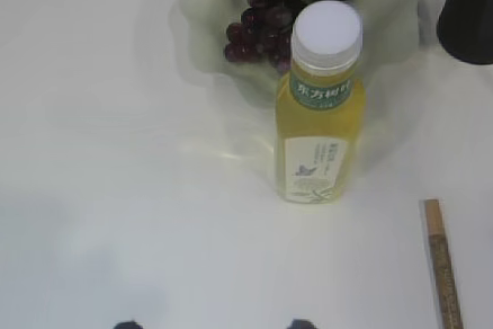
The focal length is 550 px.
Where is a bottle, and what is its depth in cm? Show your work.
Position in the image: (320, 96)
Opposite edges: (277, 101), (364, 103)
Apparent span = sqrt((364 - 277)^2 + (103 - 101)^2) = 87 px
Real span ≈ 5.8 cm
Depth = focal length * real span / apparent span = 550 * 5.8 / 87 = 36.7 cm
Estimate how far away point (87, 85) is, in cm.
57.2
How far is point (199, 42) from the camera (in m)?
0.515
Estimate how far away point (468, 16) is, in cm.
48.4
